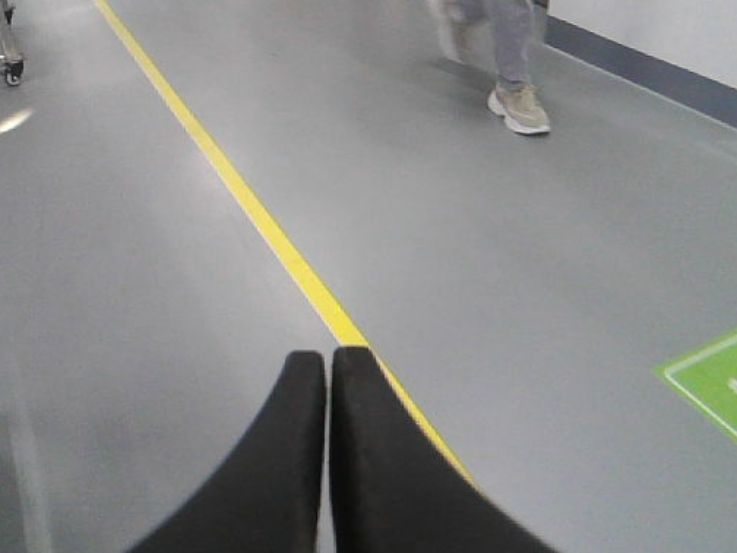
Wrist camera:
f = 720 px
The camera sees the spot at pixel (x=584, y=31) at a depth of 8.5 ft.
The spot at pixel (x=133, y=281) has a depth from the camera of 5.6 ft.
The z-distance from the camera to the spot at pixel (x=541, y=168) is 6.8 ft.
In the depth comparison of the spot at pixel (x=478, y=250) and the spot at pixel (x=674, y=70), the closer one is the spot at pixel (x=478, y=250).
